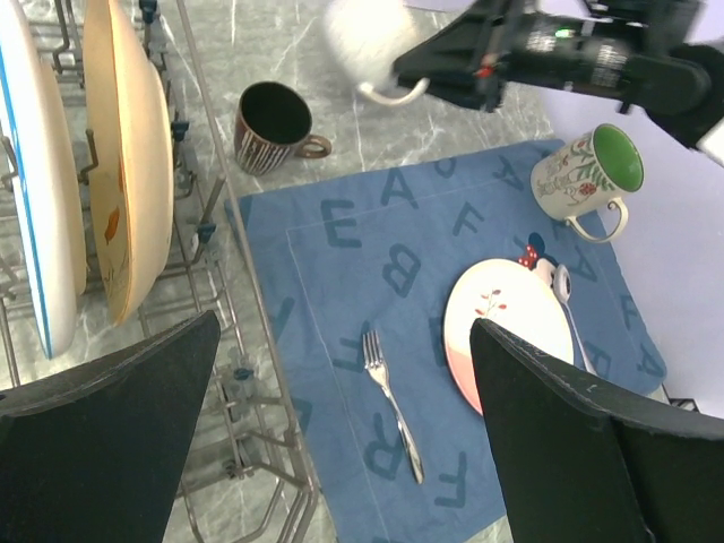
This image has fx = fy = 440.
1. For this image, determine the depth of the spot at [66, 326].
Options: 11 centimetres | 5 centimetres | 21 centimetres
21 centimetres
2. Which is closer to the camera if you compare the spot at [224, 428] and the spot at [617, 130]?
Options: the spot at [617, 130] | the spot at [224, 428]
the spot at [224, 428]
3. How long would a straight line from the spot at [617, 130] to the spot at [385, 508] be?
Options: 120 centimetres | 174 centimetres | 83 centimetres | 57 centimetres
57 centimetres
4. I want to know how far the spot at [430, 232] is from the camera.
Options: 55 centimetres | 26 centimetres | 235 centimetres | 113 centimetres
55 centimetres
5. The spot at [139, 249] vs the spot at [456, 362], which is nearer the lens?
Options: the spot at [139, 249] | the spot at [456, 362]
the spot at [139, 249]
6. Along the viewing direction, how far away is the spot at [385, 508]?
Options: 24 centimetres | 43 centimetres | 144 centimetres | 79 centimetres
43 centimetres
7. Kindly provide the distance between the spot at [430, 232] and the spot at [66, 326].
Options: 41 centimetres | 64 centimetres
41 centimetres
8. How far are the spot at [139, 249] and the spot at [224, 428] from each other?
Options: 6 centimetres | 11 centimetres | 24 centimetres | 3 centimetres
24 centimetres
